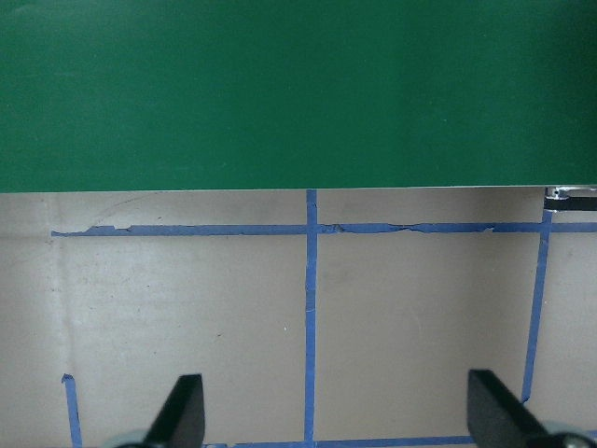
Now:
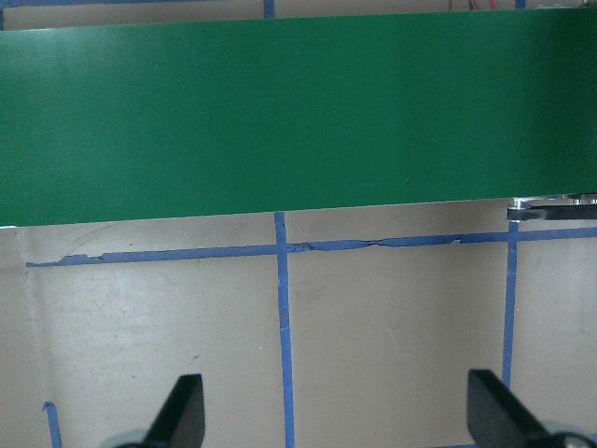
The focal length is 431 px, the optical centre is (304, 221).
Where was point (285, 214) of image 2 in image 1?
[317, 193]
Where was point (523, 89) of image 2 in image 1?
[573, 74]
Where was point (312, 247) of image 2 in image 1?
[342, 229]
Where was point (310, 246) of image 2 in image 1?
[341, 228]
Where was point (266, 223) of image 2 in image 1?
[297, 202]
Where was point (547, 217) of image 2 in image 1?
[583, 208]
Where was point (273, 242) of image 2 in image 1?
[304, 222]
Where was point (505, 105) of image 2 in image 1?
[553, 91]
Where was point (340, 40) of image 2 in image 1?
[391, 14]
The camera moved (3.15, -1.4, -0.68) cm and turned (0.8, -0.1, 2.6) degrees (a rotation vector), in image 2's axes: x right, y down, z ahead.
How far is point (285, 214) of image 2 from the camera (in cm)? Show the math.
Same point in image 1: (317, 193)
Lens distortion: small
Corrected for the turn = (317, 193) rotated by (-0.8, 0.1, -2.6) degrees = (317, 198)
Parallax in x = 317 - 285 = 32 px
Pixels from centre = 317 - 304 = 13 px
Depth = (focal length * move right - pixels from centre * move ahead) / parallax = (431 * 3.15 - 13 * (-0.68)) / 32 = (1357.65 - (-8.84)) / 32 = 1366.49 / 32 = 42.7 cm
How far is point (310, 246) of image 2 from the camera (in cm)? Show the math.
Same point in image 1: (341, 228)
Lens distortion: small
Corrected for the turn = (341, 228) rotated by (-0.8, 0.1, -2.6) degrees = (342, 232)
Parallax in x = 342 - 310 = 32 px
Pixels from centre = 342 - 304 = 38 px
Depth = (focal length * move right - pixels from centre * move ahead) / parallax = (431 * 3.15 - 38 * (-0.68)) / 32 = (1357.65 - (-25.84)) / 32 = 1383.49 / 32 = 43.2 cm
